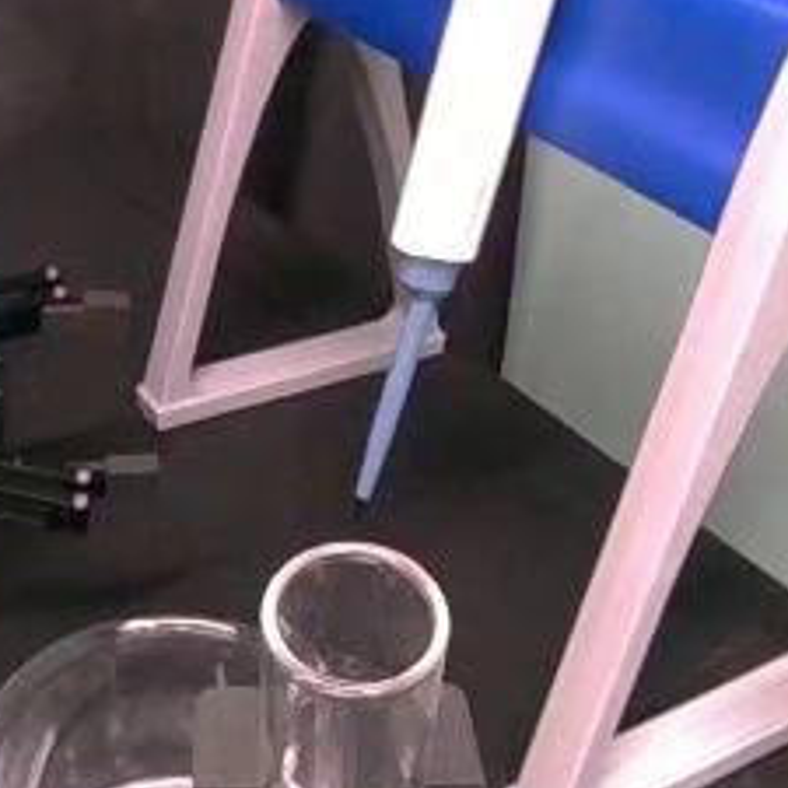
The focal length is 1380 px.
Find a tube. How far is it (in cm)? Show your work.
Pixel: (355, 621)
Opposite edges: (271, 777), (422, 777)
Apparent span = 422 - 271 = 151 px
Real span ≈ 1.5 cm
Distance = focal length * real span / apparent span = 1380 * 1.5 / 151 = 13.7 cm
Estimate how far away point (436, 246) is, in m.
0.455
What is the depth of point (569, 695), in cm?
43.4
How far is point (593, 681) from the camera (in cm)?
42.4
